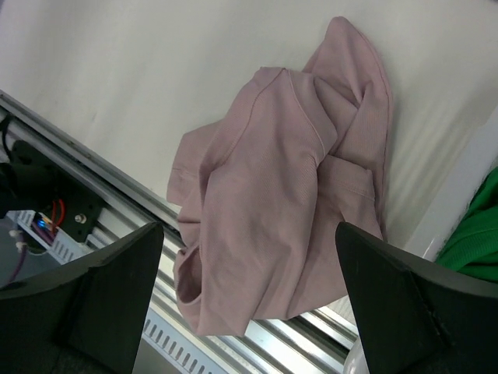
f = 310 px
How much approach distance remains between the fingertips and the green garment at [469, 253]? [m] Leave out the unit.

0.020

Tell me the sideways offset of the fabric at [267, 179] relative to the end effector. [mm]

right: 15

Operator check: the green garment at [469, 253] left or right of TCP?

right

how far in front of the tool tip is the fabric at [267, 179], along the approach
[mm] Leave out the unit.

96

